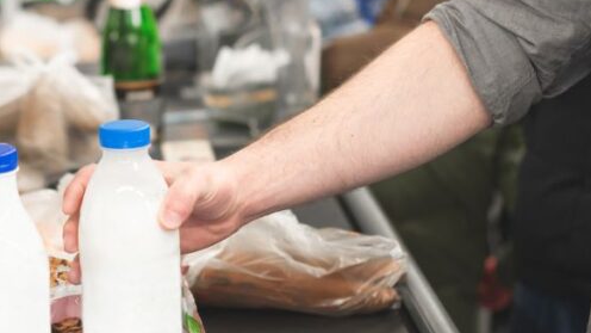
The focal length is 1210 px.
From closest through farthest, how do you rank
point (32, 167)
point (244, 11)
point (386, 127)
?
1. point (386, 127)
2. point (32, 167)
3. point (244, 11)

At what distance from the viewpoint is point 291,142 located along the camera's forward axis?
1474 millimetres

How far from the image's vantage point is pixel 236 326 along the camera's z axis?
1580 mm

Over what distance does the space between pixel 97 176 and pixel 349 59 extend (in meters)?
1.90

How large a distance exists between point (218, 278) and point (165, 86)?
4.72 ft

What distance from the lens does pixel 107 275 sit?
1.19 metres

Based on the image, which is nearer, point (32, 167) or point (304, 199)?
point (304, 199)

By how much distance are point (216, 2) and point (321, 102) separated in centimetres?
152

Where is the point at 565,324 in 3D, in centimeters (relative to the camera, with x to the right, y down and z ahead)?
(58, 34, 264)

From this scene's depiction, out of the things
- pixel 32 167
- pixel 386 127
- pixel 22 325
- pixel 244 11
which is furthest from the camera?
pixel 244 11

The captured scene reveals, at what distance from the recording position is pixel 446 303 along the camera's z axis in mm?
3361

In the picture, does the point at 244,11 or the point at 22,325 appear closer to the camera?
the point at 22,325

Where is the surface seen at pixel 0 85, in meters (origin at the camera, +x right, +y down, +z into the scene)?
(-0.52, -0.14, 2.13)

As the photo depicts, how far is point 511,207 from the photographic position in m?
3.34

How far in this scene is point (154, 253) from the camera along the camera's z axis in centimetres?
119

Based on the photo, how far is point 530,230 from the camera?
8.62 feet

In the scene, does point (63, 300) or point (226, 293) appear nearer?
point (63, 300)

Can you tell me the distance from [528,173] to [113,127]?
5.27 feet

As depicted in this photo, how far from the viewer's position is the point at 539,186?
102 inches

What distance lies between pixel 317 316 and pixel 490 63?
41 cm

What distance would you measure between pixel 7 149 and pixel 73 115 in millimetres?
981

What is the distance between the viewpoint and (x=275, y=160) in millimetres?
1459

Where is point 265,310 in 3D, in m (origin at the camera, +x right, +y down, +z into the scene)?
(-0.04, 0.19, 1.63)
